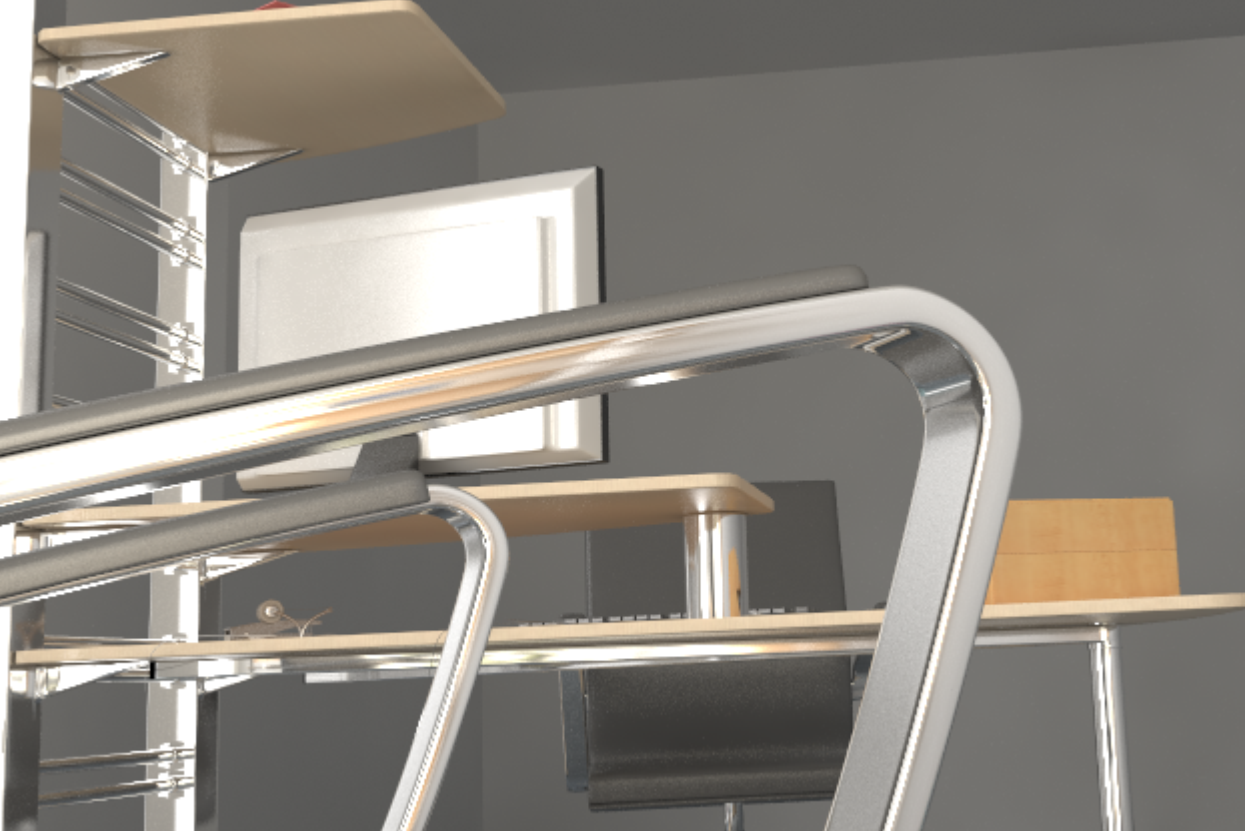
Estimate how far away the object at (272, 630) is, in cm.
246.6
